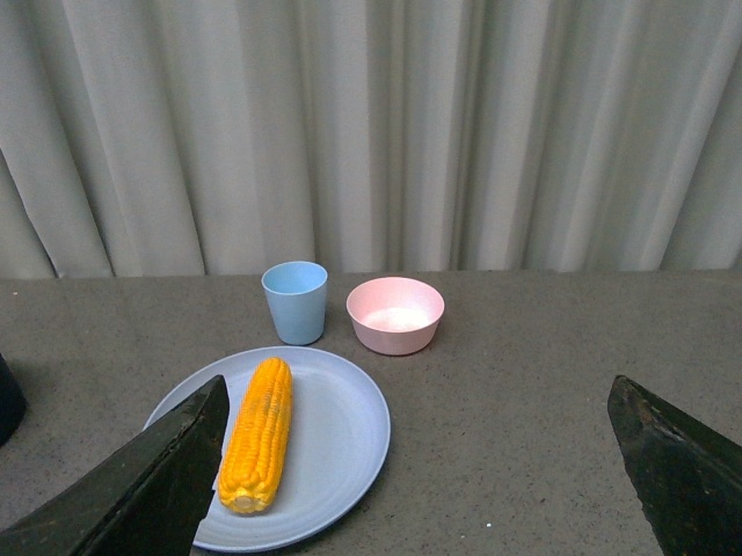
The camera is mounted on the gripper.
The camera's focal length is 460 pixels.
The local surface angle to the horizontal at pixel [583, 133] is 90°.
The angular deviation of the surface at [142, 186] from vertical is 8°.
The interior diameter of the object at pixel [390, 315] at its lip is 11.4 cm.
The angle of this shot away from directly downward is 61°.
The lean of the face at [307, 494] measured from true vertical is 88°.
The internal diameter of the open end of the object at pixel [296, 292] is 7.2 cm.
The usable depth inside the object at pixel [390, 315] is 4.2 cm.
